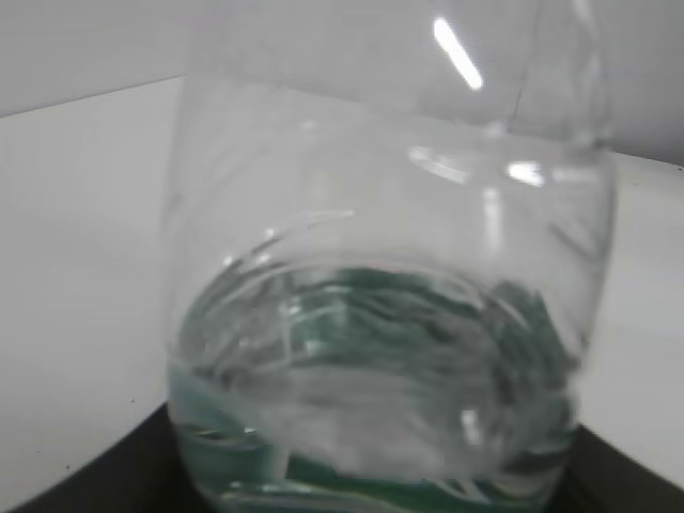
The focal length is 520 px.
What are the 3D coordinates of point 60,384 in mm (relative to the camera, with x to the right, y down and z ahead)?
(-95, 49, 180)

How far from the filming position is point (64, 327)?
20.5 cm

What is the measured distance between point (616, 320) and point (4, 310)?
28.0cm

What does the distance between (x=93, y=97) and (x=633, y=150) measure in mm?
525

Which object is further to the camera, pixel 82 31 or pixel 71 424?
pixel 82 31

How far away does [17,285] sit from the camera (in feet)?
0.73

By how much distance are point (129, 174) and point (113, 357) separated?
0.17 meters

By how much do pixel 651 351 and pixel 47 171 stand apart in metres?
0.35

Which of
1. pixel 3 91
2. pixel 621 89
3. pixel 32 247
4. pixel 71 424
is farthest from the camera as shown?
pixel 621 89

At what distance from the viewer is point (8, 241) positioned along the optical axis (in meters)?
0.25

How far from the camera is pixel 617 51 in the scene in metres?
0.51

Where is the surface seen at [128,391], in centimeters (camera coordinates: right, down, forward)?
(-7.3, 5.2, 18.1)

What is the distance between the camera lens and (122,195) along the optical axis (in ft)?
1.02

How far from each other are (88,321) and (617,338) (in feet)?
0.79

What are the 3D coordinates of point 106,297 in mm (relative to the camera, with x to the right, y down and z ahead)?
(-100, 25, 225)

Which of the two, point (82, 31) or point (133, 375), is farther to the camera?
point (82, 31)

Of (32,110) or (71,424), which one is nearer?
(71,424)

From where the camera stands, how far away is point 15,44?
406 millimetres

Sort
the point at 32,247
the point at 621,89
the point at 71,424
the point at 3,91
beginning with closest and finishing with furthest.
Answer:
the point at 71,424 < the point at 32,247 < the point at 3,91 < the point at 621,89

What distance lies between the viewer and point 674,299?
300mm

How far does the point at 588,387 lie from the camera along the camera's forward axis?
8.77 inches

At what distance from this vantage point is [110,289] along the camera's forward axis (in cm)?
23.1

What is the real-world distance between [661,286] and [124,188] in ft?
1.06
